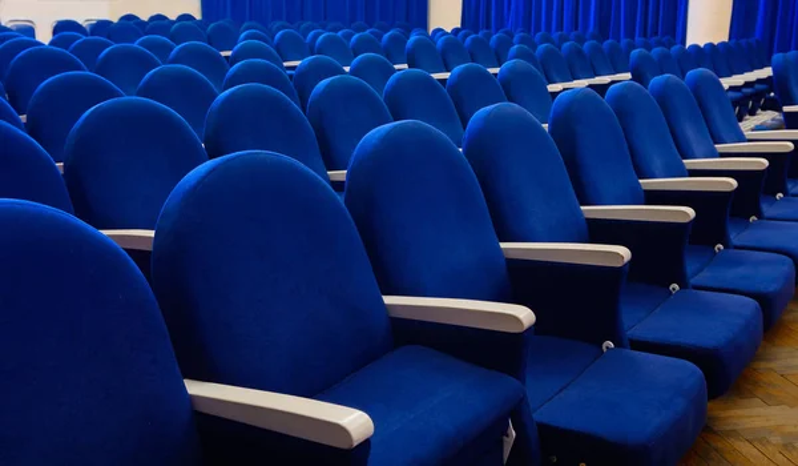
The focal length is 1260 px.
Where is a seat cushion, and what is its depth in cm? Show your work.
Position in the image: (704, 333)
Edge pixels: (632, 328), (761, 341)
Size in the image = sqrt((761 - 632)^2 + (341 - 328)^2) = 130 px
True size: about 36.0 cm
Depth = focal length * true size / size in the image = 1260 * 36.0 / 130 = 348.9 cm
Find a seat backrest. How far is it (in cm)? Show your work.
Position in the image: (250, 286)
Edge pixels: (192, 172), (341, 380)
Size in the image = sqrt((341 - 192)^2 + (380 - 172)^2) = 256 px
True size: about 57.2 cm
Depth = focal length * true size / size in the image = 1260 * 57.2 / 256 = 281.5 cm
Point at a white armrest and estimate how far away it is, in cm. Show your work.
Position in the image: (283, 413)
Edge pixels: (186, 389), (373, 433)
Size in the image = sqrt((373 - 186)^2 + (433 - 389)^2) = 192 px
True size: about 37.6 cm
Depth = focal length * true size / size in the image = 1260 * 37.6 / 192 = 246.8 cm
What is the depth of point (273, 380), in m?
2.771
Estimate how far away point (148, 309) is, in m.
2.536
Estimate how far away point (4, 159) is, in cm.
323.0
